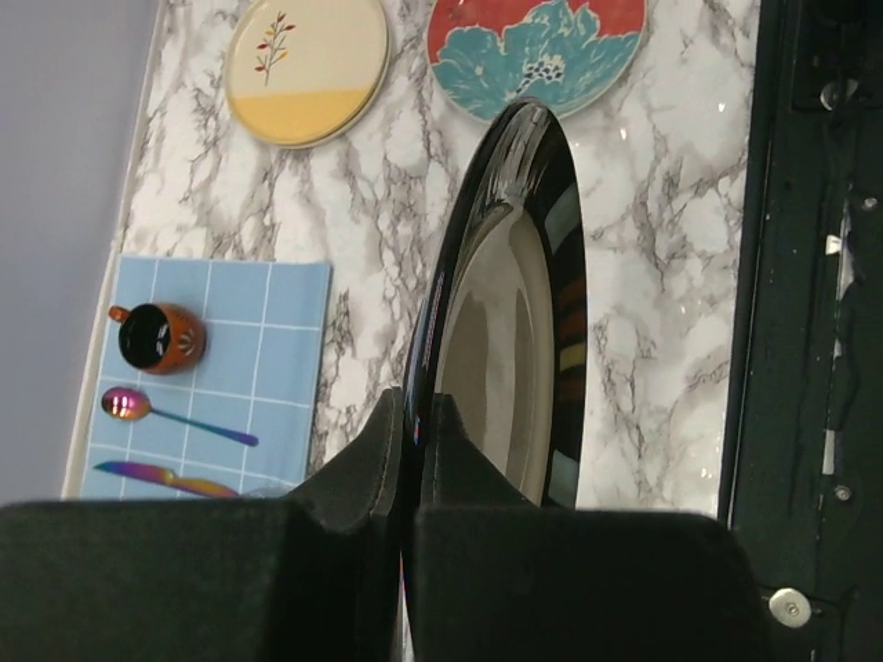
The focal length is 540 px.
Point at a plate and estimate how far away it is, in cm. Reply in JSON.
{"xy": [498, 51], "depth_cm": 54.9}
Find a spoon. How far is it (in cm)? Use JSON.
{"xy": [124, 403], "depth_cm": 62.6}
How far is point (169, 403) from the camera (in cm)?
63.3
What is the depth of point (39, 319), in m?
0.62
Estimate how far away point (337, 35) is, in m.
0.61
